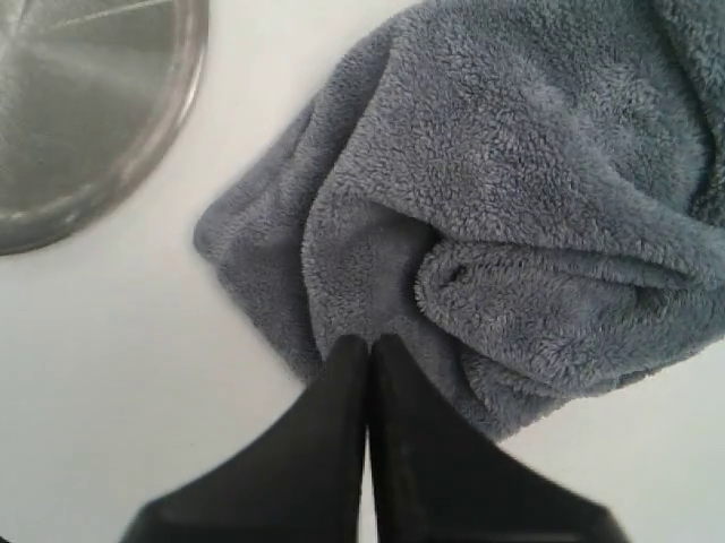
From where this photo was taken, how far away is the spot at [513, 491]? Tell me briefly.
2.4 inches from the camera.
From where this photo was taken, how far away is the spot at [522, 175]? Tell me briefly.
7.7 inches from the camera.
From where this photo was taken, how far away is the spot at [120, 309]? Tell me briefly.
12.4 inches from the camera.
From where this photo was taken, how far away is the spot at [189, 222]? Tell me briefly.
12.2 inches from the camera.
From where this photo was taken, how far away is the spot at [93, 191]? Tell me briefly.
12.4 inches from the camera.
